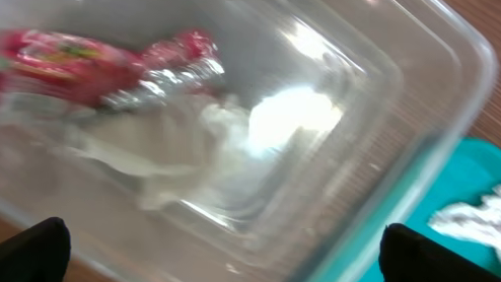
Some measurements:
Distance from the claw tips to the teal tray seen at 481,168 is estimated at 267 mm.
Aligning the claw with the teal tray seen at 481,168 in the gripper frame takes 206 mm to the right and 79 mm down.
